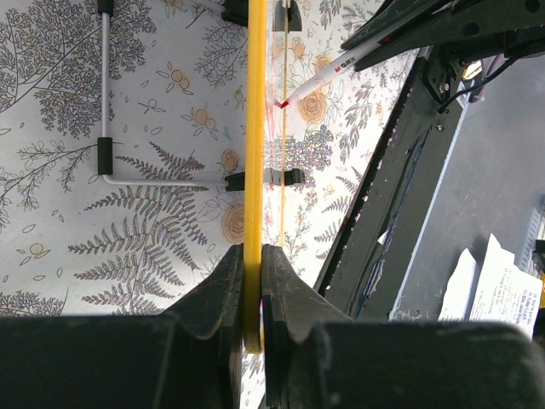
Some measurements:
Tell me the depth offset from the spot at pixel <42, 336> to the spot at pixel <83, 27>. 21.7 cm
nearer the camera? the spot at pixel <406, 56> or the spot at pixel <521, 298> the spot at pixel <406, 56>
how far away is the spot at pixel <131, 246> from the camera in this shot 27.3 cm
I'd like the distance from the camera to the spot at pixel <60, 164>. 24.3 cm
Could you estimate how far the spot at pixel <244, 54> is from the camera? 32.8 cm
